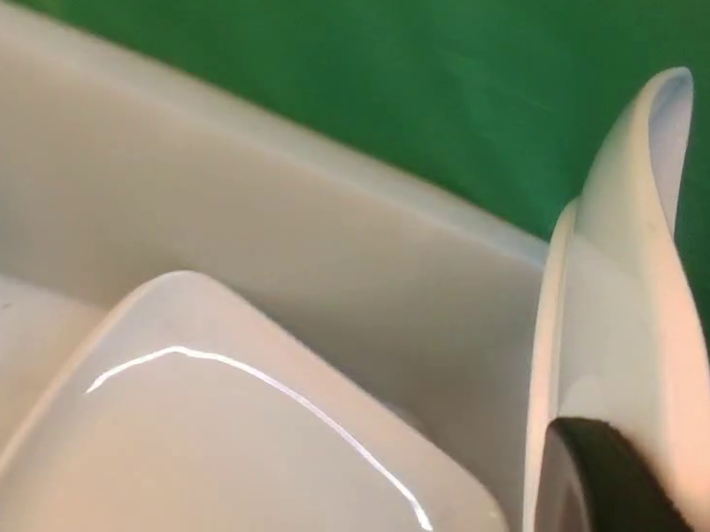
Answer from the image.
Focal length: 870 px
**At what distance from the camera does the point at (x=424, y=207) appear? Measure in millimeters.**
From the viewpoint of this photo, the point at (x=424, y=207) is 414 mm away.

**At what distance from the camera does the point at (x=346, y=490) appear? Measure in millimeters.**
From the viewpoint of this photo, the point at (x=346, y=490) is 434 mm away.

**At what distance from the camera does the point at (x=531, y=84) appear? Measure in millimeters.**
From the viewpoint of this photo, the point at (x=531, y=84) is 377 mm away.

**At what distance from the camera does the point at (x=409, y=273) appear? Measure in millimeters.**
From the viewpoint of this photo, the point at (x=409, y=273) is 427 mm away.

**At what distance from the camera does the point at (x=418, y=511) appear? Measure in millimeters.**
From the viewpoint of this photo, the point at (x=418, y=511) is 447 mm away.

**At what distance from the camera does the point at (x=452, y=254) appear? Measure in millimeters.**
From the viewpoint of this photo, the point at (x=452, y=254) is 420 mm away.

